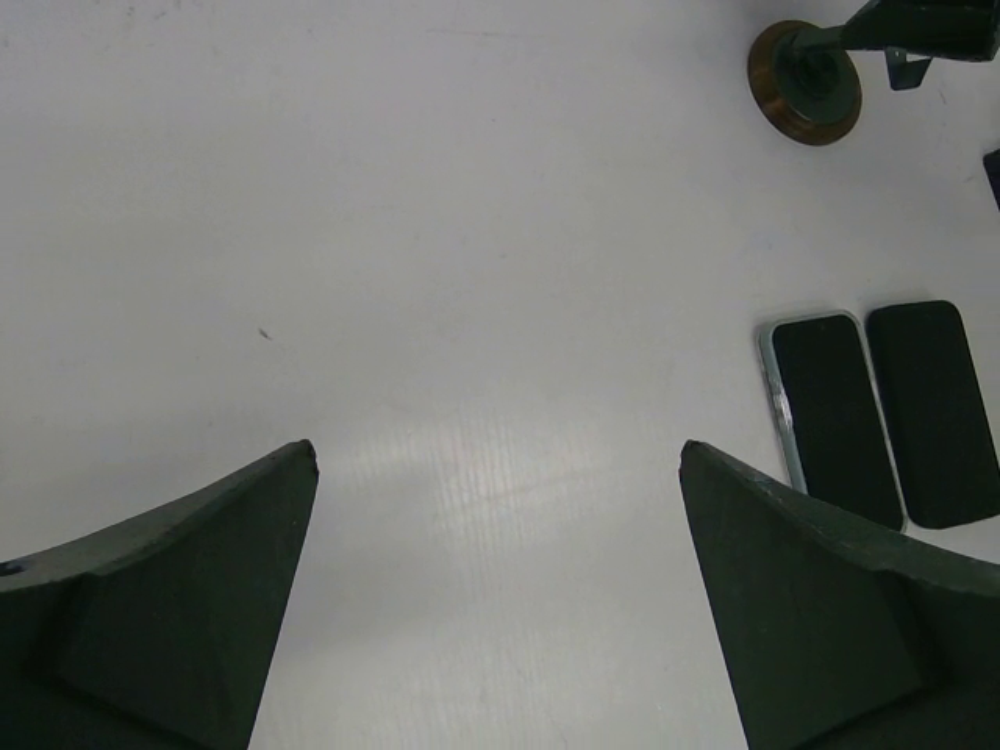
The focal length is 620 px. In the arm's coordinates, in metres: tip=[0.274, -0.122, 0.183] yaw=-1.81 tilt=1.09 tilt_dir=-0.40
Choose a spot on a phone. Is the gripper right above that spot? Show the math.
Phone: at (828, 417)
Going straight down, the gripper lands at: (402, 477)
Offset right in the image ≈ 0.263 m
Offset up in the image ≈ 0.037 m
Image right, in the arm's axes = (cos(yaw), sin(yaw)) = (cos(-1.81), sin(-1.81)) = (-0.237, -0.972)
Image up, in the arm's axes = (-sin(yaw), cos(yaw)) = (0.972, -0.237)
Move = offset right × image right + offset up × image up = 0.263 × (-0.237, -0.972) + 0.037 × (0.972, -0.237) = (-0.026, -0.264) m
Target = tip + move = (0.274, -0.122) + (-0.026, -0.264) = (0.248, -0.386) m
Distance to move = √((-0.026)² + (-0.264)²) = 0.265 m
Lined up (within 0.02 m)? 0.265 ≥ 0.02, so no
